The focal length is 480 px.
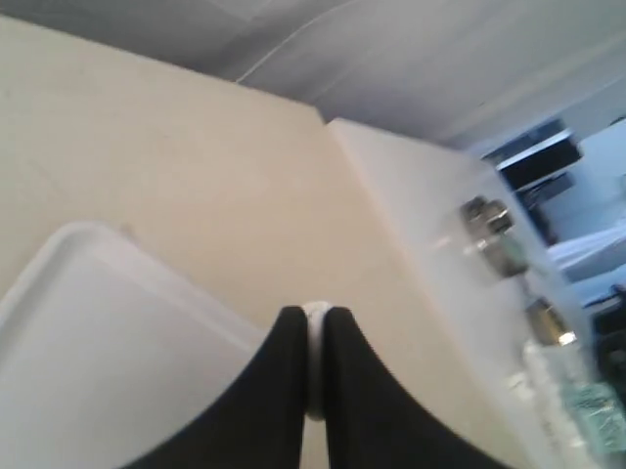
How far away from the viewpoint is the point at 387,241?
2.309ft

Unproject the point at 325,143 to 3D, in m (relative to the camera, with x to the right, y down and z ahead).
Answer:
(0.020, -0.103, 0.715)

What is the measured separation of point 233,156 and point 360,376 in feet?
1.403

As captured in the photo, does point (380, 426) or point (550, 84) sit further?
point (550, 84)

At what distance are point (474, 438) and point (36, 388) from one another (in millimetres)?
513

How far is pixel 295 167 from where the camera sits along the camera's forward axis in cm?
59.4

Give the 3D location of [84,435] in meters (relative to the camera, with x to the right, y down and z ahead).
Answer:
(-0.113, 0.111, 0.242)

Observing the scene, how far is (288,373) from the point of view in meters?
0.084

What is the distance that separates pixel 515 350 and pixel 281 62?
0.673 m

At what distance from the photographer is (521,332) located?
100.5cm

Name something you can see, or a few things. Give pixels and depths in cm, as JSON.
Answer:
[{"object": "flat white glossy plastic tray", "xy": [88, 323], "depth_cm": 27.4}, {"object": "small white soft chunk", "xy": [316, 342], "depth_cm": 9.8}]

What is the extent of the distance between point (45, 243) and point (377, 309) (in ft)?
1.241

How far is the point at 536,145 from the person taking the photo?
4.878 meters

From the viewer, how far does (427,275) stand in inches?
29.09

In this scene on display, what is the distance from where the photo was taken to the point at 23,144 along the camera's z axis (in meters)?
0.305

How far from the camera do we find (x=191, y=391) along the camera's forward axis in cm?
30.4

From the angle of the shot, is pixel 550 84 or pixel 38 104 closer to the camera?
pixel 38 104

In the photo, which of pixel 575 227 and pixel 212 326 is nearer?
pixel 212 326
